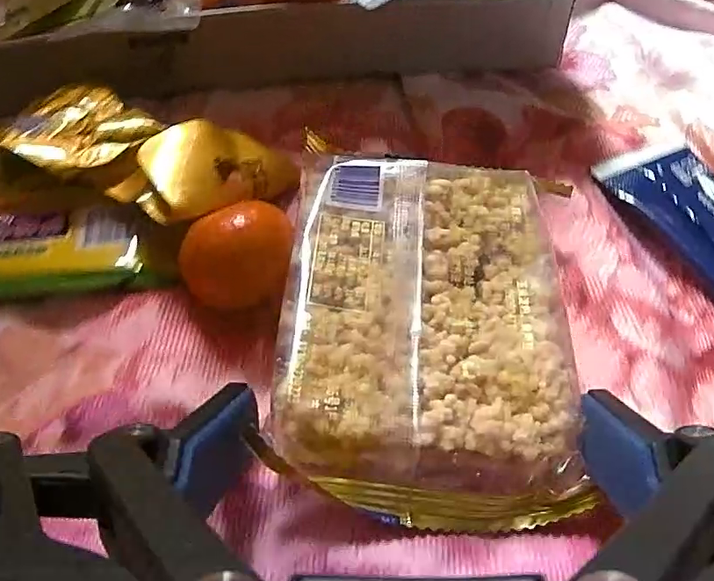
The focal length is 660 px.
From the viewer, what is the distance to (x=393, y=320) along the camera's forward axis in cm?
15.8

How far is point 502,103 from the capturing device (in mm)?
253

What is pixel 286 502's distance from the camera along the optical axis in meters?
0.145

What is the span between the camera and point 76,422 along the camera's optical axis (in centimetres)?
15.8

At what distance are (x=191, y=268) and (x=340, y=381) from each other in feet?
0.182

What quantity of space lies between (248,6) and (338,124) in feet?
0.188

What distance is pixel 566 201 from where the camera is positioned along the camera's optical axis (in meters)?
0.221

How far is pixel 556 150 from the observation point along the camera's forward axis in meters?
0.239

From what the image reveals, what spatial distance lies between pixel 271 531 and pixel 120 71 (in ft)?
0.603

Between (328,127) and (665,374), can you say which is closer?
(665,374)

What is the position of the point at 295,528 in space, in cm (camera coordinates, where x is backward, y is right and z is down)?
(-14.3, -1.5, 5.5)

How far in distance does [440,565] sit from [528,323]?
6.3 centimetres

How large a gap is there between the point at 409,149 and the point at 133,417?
13.7 cm

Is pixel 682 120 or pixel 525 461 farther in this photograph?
pixel 682 120

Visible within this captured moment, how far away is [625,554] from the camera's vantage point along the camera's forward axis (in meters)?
0.066

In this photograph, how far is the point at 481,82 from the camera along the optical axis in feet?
0.857

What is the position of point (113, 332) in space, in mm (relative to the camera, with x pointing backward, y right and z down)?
(-179, -70, 13)

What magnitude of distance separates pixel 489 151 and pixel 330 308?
10.9 centimetres

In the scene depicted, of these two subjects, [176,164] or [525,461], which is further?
[176,164]

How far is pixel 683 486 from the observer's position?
8.0 cm

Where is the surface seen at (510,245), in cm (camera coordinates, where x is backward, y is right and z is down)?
(-17.3, 4.1, -1.2)

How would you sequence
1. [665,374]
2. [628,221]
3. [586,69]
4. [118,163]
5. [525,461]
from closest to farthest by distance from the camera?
[525,461], [665,374], [118,163], [628,221], [586,69]

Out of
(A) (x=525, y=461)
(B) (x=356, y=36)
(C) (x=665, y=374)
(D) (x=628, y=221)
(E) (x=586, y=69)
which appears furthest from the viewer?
(E) (x=586, y=69)
